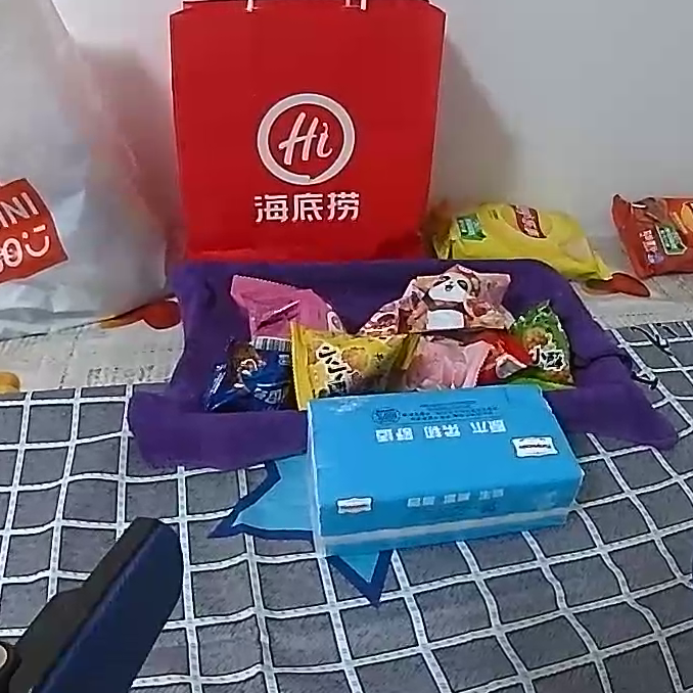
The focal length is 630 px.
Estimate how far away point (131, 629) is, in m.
0.085
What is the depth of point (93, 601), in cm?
8.0
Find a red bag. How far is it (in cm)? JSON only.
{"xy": [305, 128], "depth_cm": 50.9}
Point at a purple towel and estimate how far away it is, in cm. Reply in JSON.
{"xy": [204, 424], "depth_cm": 38.7}
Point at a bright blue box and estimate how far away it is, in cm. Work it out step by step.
Location: (443, 471)
Edge pixels: (309, 477), (575, 458)
Size in the image = √((575 − 309)² + (477 − 458)²) = 267 px
Actual size ≈ 15.5 cm
Depth = focal length × actual size / size in the image = 630 × 15.5 / 267 = 36.6 cm
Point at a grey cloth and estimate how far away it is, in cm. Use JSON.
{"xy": [449, 679], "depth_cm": 29.3}
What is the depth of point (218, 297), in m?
0.531
